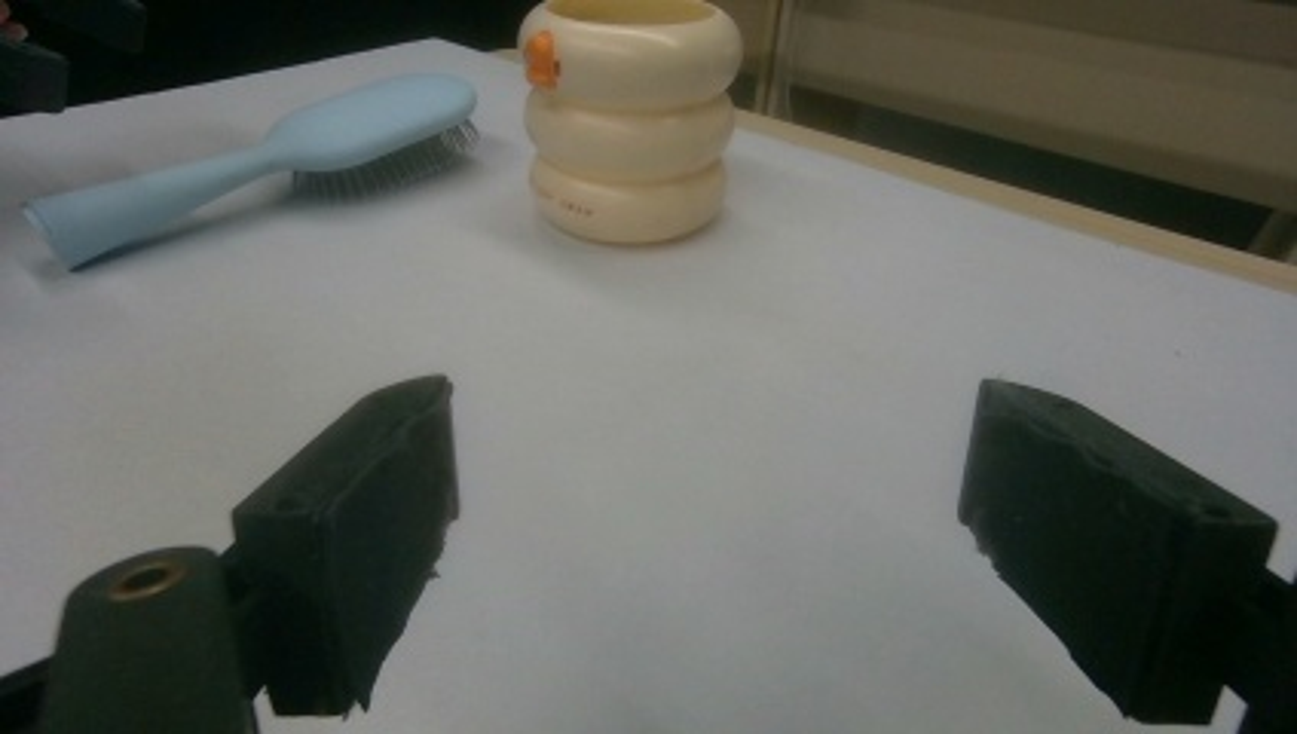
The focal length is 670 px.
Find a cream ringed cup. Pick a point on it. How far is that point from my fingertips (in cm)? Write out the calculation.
Where the fingertips would meet: pixel (700, 405), depth ≈ 11.2 cm
Cream ringed cup: pixel (631, 129), depth ≈ 29.5 cm
Forward = object depth − fingertip depth = 29.5 − 11.2 = 18.3 cm
Right of the fingertips ≈ -1.6 cm
Down from the fingertips ≈ -11.1 cm
Distance = √(forward² + right² + down²) = √(18.3² + (-1.6)² + (-11.1)²) = 21.5 cm
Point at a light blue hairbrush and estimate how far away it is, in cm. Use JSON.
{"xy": [334, 129], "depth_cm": 34.5}
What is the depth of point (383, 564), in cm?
7.2
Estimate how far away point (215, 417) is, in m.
0.229
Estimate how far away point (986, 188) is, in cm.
46.8
